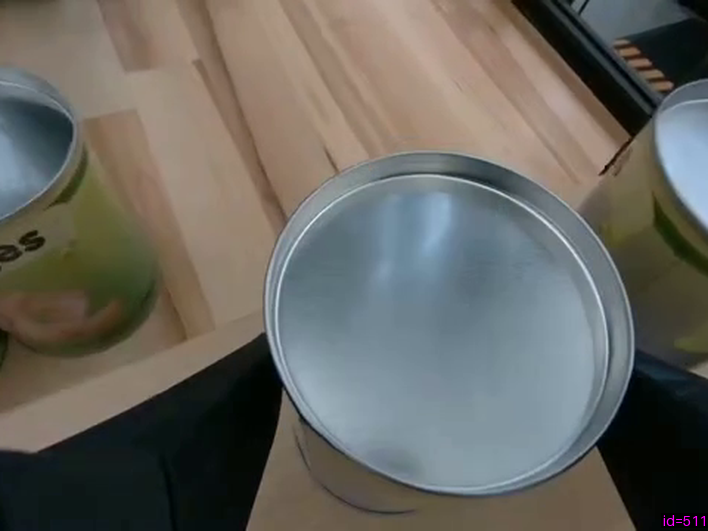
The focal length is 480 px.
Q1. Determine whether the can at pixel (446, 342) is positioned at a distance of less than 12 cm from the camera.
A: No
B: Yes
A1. B: Yes

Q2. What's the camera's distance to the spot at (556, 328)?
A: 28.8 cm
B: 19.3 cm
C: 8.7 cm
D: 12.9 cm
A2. C: 8.7 cm

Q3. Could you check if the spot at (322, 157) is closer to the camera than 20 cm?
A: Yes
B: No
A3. B: No

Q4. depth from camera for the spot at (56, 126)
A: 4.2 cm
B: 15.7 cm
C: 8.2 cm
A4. B: 15.7 cm

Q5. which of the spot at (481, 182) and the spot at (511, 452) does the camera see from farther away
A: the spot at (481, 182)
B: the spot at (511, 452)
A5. A: the spot at (481, 182)

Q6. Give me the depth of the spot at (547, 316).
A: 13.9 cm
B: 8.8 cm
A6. B: 8.8 cm

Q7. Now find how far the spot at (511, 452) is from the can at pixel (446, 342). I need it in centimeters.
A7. 2.1 cm

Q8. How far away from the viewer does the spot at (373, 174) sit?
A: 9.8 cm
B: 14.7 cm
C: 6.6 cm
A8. A: 9.8 cm

